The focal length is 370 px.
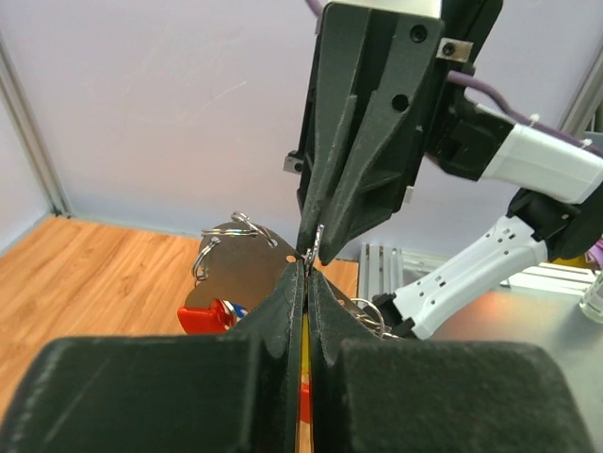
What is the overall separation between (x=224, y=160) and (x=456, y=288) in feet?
1.66

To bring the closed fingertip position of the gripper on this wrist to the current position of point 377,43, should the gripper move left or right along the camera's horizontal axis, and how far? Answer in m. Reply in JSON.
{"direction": "right", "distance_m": 0.034}

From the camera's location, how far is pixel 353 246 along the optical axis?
833 mm

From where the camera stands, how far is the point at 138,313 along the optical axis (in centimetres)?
64.2

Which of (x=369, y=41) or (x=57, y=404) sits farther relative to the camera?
(x=369, y=41)

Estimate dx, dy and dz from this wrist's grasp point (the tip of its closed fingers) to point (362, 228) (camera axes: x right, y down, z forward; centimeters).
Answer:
(2.8, -1.9, 3.4)

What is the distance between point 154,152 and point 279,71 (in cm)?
32.0

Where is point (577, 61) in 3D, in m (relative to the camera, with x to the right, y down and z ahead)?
(0.414, -0.257, 0.558)

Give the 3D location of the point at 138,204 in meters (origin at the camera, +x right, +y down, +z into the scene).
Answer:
(-0.391, -0.059, 0.850)

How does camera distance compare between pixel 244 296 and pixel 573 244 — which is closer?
pixel 244 296

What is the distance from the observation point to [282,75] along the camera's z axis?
63.6 cm

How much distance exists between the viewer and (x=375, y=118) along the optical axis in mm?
165

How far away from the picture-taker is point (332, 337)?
0.08 metres

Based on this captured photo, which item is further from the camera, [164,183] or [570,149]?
[164,183]

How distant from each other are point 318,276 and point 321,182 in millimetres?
46

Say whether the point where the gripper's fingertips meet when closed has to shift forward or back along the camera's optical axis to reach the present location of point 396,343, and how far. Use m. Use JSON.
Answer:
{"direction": "back", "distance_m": 0.115}

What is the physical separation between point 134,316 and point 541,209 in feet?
2.10

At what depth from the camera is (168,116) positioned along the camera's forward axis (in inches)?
27.96

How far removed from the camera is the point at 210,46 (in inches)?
24.54

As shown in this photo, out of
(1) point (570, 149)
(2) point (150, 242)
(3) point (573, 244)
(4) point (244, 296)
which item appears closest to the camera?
(4) point (244, 296)

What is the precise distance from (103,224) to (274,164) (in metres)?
0.42

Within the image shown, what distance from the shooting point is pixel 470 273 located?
463 millimetres

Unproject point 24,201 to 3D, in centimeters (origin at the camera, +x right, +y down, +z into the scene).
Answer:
(-61.6, -6.1, 79.0)

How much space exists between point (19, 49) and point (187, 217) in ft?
1.42

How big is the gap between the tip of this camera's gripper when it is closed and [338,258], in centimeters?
69.6

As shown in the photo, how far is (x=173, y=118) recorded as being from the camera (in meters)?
0.71

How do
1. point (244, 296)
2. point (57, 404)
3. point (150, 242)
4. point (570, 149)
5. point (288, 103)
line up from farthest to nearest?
point (150, 242) → point (288, 103) → point (570, 149) → point (244, 296) → point (57, 404)
